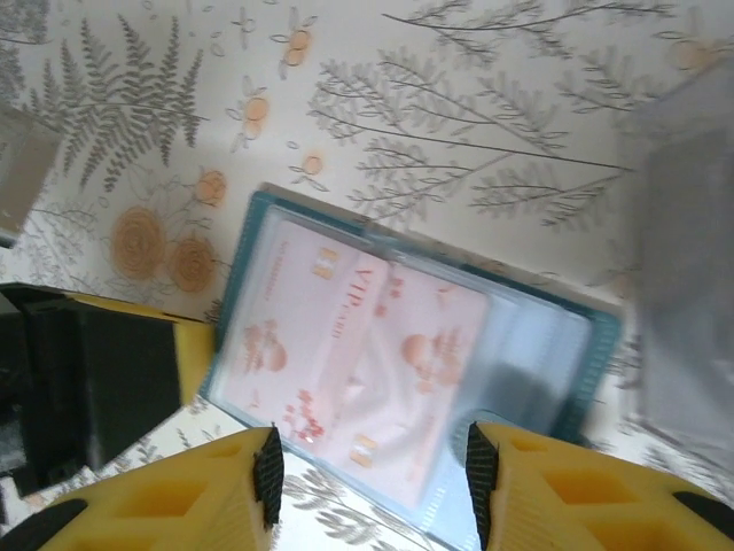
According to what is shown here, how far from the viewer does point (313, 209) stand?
19.8 cm

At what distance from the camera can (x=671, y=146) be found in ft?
0.48

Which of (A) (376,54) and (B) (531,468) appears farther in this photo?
(A) (376,54)

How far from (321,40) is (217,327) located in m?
0.14

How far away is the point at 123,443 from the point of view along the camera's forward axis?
0.16 m

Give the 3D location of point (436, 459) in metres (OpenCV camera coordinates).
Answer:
(0.026, 0.072, 0.175)

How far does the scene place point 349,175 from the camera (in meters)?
0.19

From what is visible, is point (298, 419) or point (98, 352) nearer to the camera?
point (98, 352)

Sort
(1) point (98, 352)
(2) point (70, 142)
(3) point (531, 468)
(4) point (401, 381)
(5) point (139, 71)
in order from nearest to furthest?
(3) point (531, 468) < (1) point (98, 352) < (4) point (401, 381) < (5) point (139, 71) < (2) point (70, 142)

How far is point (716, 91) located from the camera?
0.465 ft

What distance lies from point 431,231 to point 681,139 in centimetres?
8.9

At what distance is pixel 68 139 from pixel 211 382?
176 millimetres

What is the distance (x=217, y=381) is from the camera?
0.703 feet

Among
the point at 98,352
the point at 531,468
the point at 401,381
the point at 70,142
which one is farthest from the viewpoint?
the point at 70,142

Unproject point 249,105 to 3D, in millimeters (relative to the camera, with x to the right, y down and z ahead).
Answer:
(-58, -81, 213)

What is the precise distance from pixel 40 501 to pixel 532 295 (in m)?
0.31

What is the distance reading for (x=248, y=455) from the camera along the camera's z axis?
7.5 cm

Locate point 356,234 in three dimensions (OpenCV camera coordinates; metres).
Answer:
(-0.006, -0.017, 0.190)

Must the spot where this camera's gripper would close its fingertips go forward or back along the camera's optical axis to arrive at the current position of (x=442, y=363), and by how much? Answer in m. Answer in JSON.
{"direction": "forward", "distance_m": 0.081}

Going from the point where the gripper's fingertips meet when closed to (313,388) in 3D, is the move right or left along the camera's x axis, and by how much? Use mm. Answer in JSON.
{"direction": "left", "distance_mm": 26}

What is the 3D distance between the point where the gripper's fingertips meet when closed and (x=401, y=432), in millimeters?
92

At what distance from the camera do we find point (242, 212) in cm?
21.3

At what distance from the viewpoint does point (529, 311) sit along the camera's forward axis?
16.3 cm

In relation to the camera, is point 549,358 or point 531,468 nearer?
point 531,468

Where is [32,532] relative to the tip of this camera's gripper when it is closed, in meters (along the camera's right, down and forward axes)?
(-0.044, -0.003, -0.037)

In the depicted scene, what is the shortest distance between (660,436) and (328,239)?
14.2 cm

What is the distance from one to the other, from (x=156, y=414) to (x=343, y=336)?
0.08 m
